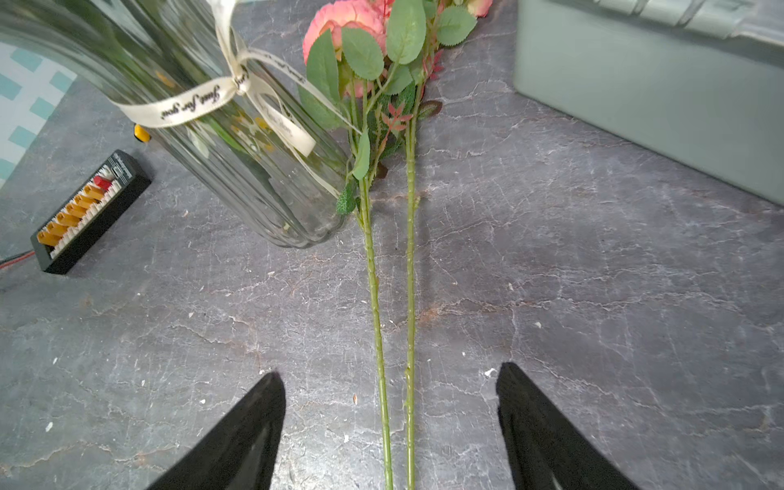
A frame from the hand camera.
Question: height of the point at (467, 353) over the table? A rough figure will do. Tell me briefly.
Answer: Its height is 0 cm.

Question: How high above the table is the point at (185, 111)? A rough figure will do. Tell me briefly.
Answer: It's 15 cm up.

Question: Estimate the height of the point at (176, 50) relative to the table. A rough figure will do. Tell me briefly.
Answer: It's 17 cm up.

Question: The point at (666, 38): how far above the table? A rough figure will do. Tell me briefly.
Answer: It's 9 cm up.

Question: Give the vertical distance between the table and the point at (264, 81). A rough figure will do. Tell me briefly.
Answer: It's 14 cm up.

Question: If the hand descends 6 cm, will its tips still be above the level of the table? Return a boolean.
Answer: True

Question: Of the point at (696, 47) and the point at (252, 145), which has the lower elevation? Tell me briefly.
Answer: The point at (696, 47) is lower.

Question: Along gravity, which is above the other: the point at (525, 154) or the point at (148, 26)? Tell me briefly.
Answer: It's the point at (148, 26).

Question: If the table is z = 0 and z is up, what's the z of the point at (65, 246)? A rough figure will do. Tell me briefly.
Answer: It's 2 cm up.

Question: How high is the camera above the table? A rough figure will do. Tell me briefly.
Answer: The camera is at 22 cm.

